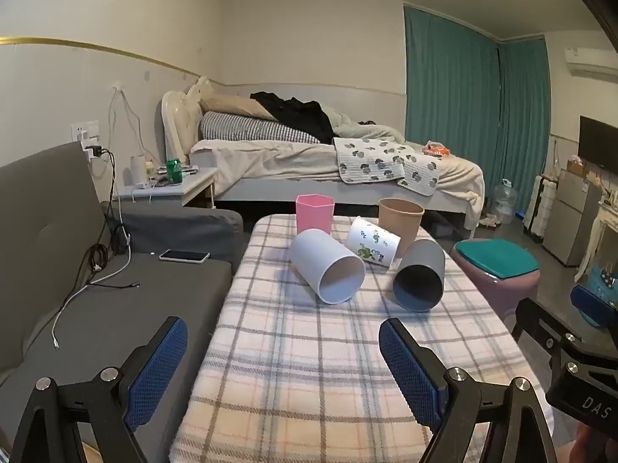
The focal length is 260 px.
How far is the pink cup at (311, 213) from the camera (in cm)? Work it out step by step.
Real span ≈ 5.9 cm
Endpoints: (296, 213), (333, 214)
Apparent span = √((333 - 296)² + (214 - 213)²) = 37 px
Depth = focal length × real span / apparent span = 260 × 5.9 / 37 = 41.5 cm
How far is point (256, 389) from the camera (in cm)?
21.9
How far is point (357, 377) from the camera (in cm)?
22.9
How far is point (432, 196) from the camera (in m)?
1.46
